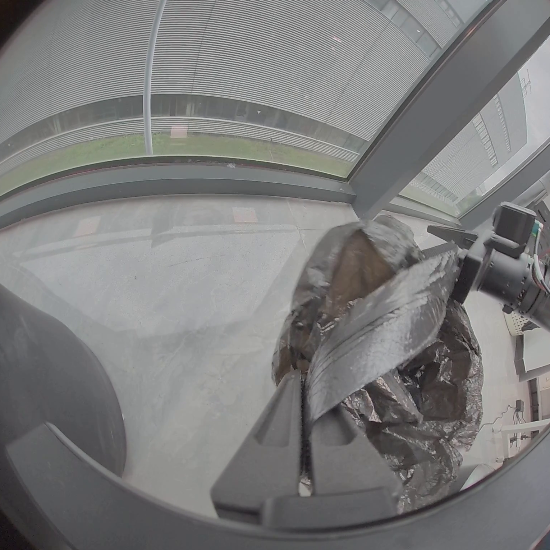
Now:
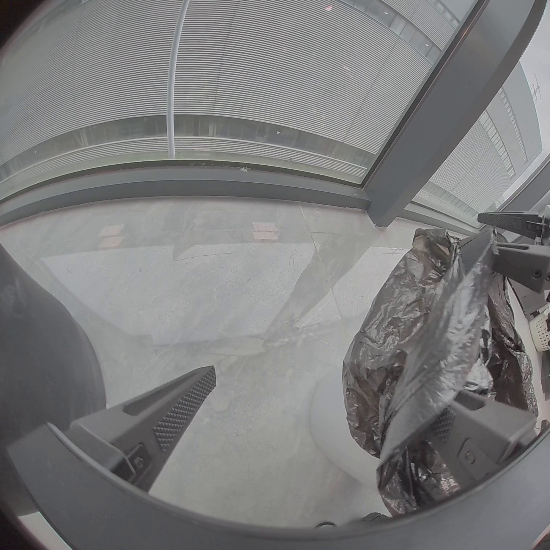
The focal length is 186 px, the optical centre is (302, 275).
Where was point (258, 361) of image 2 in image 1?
[258, 357]
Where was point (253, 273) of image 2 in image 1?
[247, 274]
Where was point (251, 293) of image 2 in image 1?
[246, 294]
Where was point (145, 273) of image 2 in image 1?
[141, 281]
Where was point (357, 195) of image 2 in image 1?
[343, 189]
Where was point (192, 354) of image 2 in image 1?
[197, 356]
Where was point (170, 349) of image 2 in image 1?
[176, 354]
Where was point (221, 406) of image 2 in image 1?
[229, 401]
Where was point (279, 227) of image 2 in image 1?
[268, 225]
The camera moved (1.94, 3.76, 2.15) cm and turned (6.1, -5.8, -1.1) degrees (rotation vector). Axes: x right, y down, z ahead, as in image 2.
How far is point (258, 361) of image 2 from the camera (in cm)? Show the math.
In image 1: (258, 357)
Lens distortion: too large to triangulate
Depth ≈ 26.3 cm
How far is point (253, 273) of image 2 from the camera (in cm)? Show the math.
In image 1: (247, 274)
Lens distortion: small
Without the rotation = (247, 274) rotated by (-6.1, 5.8, 1.1) degrees = (267, 293)
Shift in y = 293 - 273 = 20 px
Pixels from centre = 293 - 275 = 18 px
Depth = (focal length · move down - pixels from centre · move ahead) / shift = (186 · 3.76 - 18 · 2.15) / 20 = (699.36 - 38.7) / 20 = 660.66 / 20 = 33.0 cm
